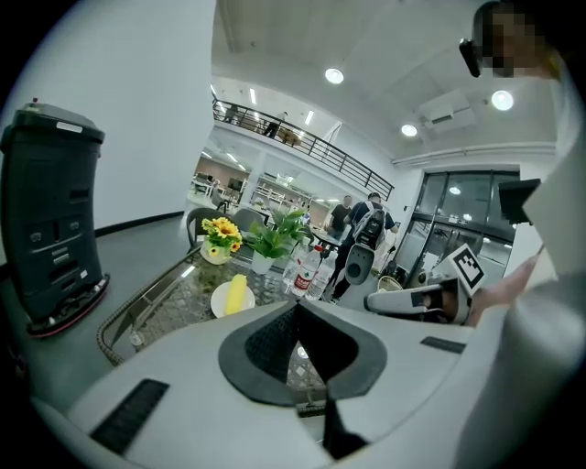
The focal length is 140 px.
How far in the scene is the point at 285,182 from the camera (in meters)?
4.810

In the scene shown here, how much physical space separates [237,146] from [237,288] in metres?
5.396

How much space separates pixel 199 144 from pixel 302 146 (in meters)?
3.508

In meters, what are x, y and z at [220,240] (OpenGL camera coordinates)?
(-0.281, -0.023, -0.485)

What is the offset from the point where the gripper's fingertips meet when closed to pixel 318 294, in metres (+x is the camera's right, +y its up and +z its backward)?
(0.091, -0.202, -0.446)

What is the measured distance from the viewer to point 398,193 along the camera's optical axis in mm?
4981

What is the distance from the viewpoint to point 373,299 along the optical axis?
16.6cm

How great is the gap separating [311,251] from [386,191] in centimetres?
626.2

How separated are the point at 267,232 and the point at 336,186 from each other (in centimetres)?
481.3

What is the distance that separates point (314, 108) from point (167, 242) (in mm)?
5957

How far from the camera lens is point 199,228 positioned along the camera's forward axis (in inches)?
45.44

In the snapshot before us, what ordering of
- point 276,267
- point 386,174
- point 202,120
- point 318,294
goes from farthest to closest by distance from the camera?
point 386,174 → point 202,120 → point 276,267 → point 318,294

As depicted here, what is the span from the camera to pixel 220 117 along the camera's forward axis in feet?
12.570

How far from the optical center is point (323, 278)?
53.5cm

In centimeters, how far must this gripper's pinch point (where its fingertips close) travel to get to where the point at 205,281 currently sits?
44.6

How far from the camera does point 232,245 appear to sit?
0.462 meters

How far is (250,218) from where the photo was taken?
1.456m

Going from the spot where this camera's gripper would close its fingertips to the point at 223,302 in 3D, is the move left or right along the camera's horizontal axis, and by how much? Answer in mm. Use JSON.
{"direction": "left", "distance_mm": 206}

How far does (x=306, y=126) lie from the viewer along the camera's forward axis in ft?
15.790

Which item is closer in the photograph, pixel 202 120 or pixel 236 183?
pixel 202 120

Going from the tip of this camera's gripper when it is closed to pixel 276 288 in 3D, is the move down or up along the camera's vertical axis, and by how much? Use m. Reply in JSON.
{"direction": "down", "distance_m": 0.180}

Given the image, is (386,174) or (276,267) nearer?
(276,267)

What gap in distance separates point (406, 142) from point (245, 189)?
6.743 m

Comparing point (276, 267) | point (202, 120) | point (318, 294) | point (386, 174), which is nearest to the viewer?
point (318, 294)

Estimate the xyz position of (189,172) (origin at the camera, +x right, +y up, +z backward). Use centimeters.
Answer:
(-211.4, 123.6, -224.2)

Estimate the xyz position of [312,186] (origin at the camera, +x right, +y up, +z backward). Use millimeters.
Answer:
(686, 1850, -5151)
